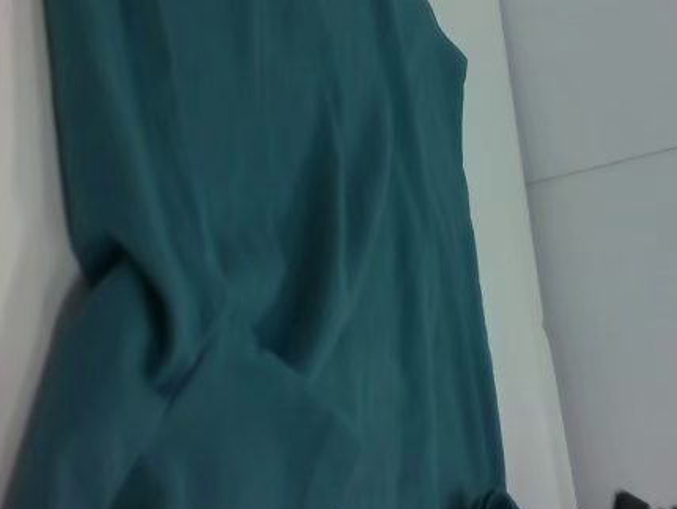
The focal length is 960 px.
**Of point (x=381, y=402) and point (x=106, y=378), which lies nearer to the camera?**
point (x=106, y=378)

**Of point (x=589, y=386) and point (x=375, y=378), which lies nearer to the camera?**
point (x=375, y=378)

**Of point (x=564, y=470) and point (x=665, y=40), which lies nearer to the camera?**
point (x=564, y=470)

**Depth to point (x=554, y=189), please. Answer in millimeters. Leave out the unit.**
1068

